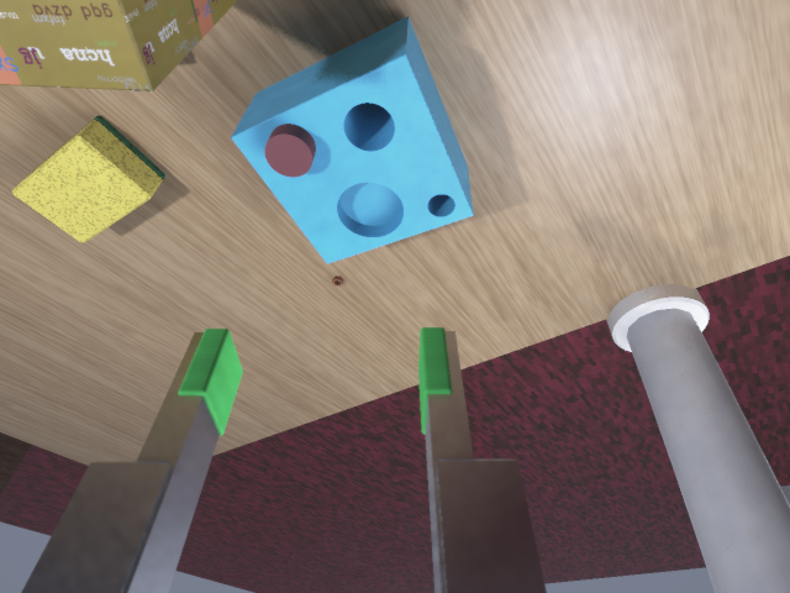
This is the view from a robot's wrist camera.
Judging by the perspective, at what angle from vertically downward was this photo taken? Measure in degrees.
47
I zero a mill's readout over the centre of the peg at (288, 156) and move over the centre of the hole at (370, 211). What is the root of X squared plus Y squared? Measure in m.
0.07
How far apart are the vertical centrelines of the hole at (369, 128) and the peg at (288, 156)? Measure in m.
0.05
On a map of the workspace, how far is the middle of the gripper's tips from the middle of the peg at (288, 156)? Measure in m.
0.05
